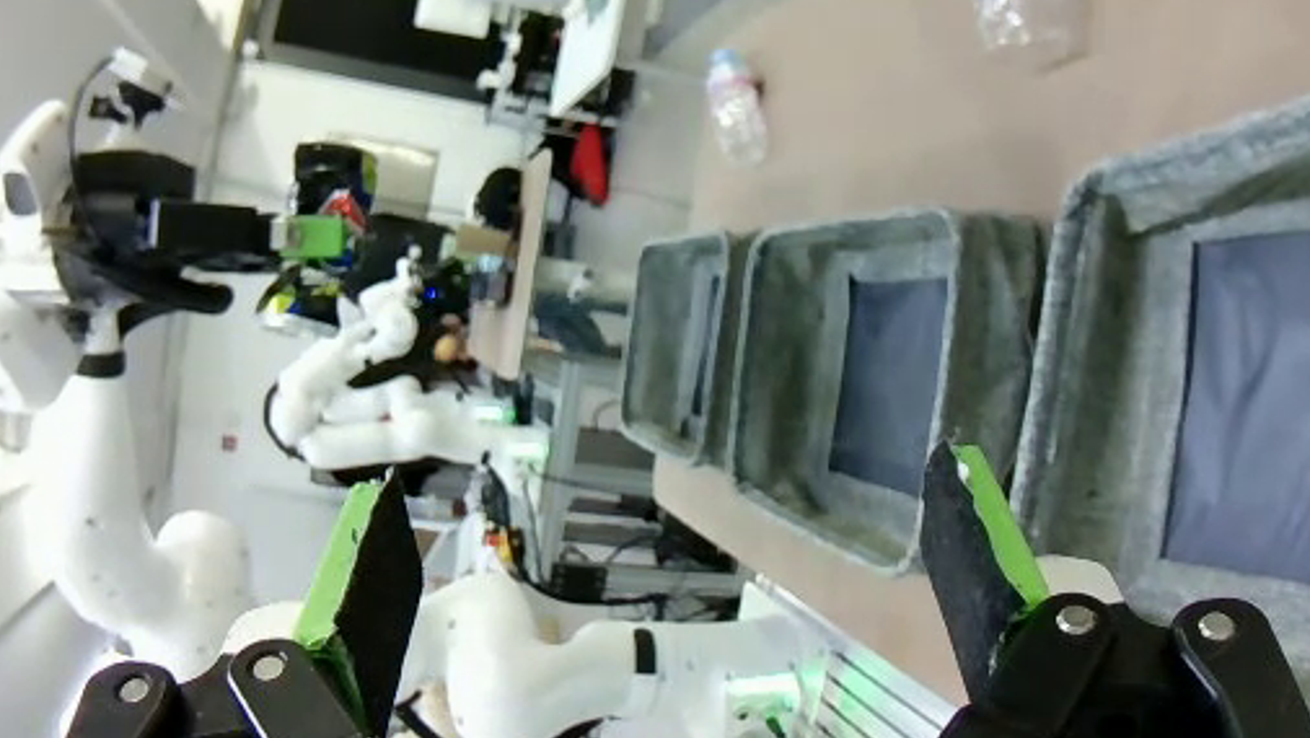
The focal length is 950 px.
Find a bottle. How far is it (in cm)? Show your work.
Location: (731, 86)
Opposite edges: (724, 49), (747, 163)
Apparent span = √((747 − 724)² + (163 − 49)²) = 116 px
Real span ≈ 13.4 cm
Distance = focal length × real span / apparent span = 950 × 13.4 / 116 = 109.7 cm
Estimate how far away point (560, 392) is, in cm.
251.1
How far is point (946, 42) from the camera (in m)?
0.691
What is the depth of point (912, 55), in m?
0.735
